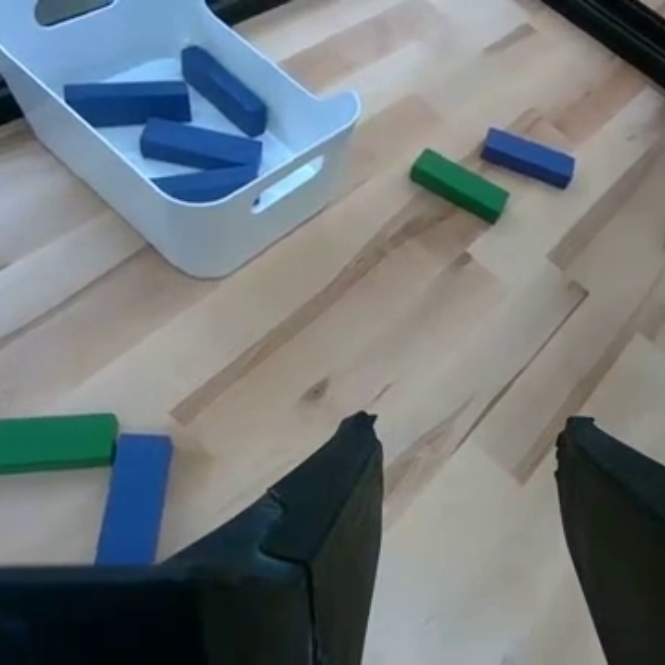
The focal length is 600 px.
how far ahead along the gripper direction is the green block at (x=56, y=442)
Report lengths in m.
0.161

Which way to the green block at (x=56, y=442) from the tool tip, left or right?
left

What movement along the gripper's own three axes takes its tips to the white bin at (x=122, y=43)? Report lengths in m. Count right and down and forward as positive.
-0.216, -0.107, +0.359

The gripper should point straight at the blue block at (x=135, y=507). How far must it move in each in-plane direction? Report lengths in m. Positive means right and down.
-0.146, +0.119

how much further does the gripper need to advance to be level with the blue block at (x=135, y=507)
Report lengths in m.
0.145

